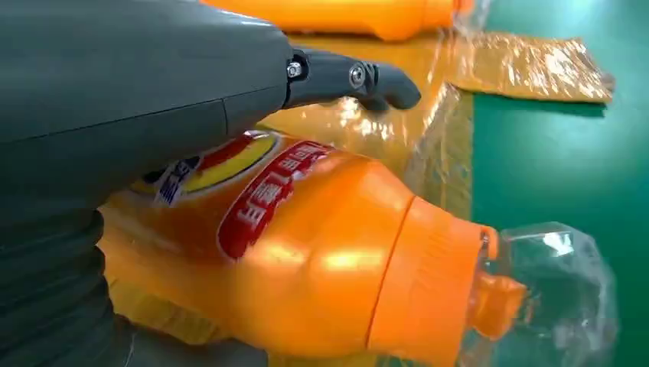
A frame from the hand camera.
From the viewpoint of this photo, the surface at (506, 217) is 20.3 centimeters away.
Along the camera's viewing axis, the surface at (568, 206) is 20.5 centimeters out.
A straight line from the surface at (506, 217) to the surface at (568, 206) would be 4.1 centimeters long.
